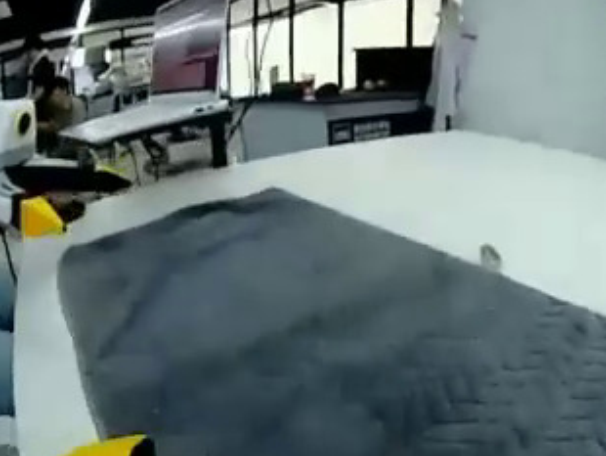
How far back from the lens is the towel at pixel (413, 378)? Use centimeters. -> 22
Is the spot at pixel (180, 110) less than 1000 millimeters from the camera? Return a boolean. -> True
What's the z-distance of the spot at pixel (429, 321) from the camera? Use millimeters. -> 276
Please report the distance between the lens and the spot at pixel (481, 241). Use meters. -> 0.41
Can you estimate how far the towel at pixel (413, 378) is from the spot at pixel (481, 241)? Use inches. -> 9
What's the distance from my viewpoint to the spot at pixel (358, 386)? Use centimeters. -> 22
